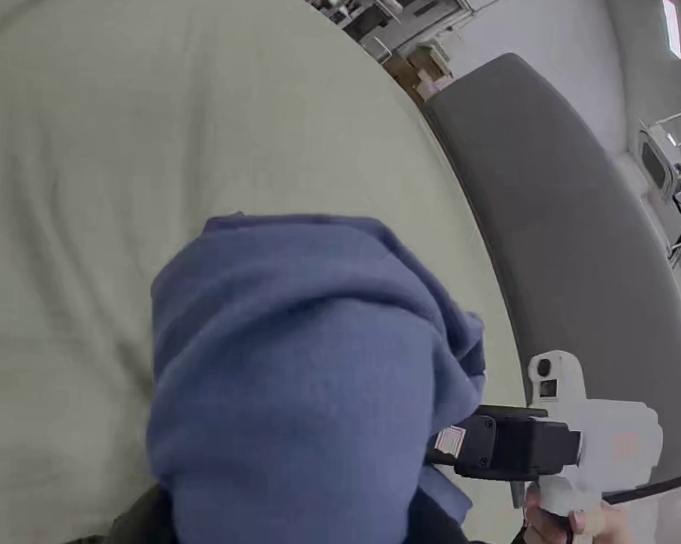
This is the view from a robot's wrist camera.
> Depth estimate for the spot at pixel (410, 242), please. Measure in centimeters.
Its depth is about 37.3 cm.
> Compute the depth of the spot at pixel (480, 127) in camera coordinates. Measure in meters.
1.008 m or so.
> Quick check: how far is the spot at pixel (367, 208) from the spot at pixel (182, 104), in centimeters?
It comes to 19.5 cm.
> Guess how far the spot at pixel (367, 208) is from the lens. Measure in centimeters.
Close to 31.8 cm.
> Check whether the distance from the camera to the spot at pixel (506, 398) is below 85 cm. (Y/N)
Y
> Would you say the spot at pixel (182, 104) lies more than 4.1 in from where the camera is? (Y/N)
Y
